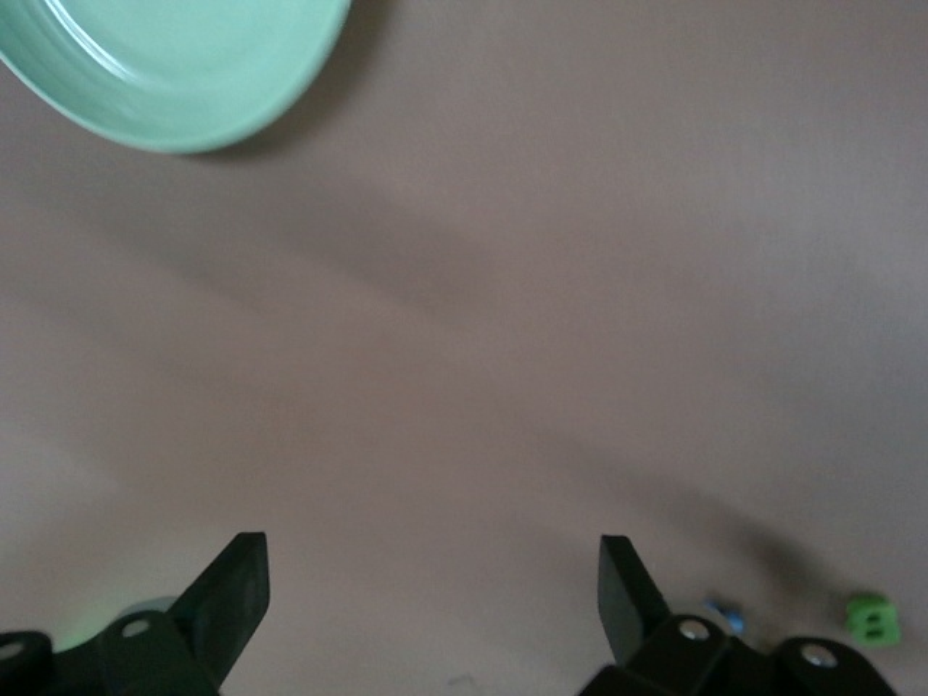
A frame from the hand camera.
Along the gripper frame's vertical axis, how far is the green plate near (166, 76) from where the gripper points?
up: 7.3 in

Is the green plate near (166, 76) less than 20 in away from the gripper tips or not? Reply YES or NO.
YES

